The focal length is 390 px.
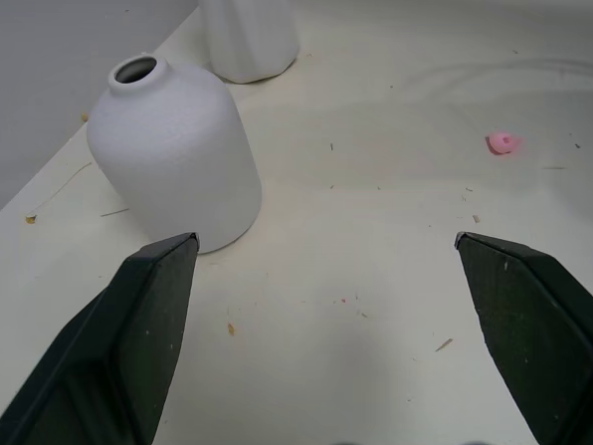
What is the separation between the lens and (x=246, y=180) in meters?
0.21

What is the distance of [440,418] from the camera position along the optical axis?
161mm

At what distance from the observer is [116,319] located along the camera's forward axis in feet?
0.21

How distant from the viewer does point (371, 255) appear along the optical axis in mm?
211

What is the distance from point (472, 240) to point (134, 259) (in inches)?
3.09

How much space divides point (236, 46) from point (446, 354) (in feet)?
0.83

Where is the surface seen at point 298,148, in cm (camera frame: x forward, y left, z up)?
(26.8, -0.2, 5.0)

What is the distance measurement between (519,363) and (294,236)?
155 millimetres

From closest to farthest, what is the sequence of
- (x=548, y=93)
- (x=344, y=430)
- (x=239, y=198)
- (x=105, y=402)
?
1. (x=105, y=402)
2. (x=344, y=430)
3. (x=239, y=198)
4. (x=548, y=93)

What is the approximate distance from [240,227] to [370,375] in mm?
105

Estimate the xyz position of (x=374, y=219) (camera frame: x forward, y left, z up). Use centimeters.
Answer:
(22.5, -4.4, 0.2)

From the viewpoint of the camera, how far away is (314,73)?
0.32m

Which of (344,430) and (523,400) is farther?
(344,430)

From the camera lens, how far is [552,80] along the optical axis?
27.2cm

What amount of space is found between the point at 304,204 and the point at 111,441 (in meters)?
0.19

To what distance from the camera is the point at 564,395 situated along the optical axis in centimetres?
6.6

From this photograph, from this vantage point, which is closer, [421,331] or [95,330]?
[95,330]

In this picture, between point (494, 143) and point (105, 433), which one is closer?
point (105, 433)

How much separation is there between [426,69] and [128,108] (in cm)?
22.8

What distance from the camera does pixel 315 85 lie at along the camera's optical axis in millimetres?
308

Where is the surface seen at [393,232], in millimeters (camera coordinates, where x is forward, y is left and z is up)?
(218, -53, -5)

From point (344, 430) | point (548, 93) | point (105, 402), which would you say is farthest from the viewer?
point (548, 93)

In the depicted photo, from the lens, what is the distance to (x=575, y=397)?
6.4cm
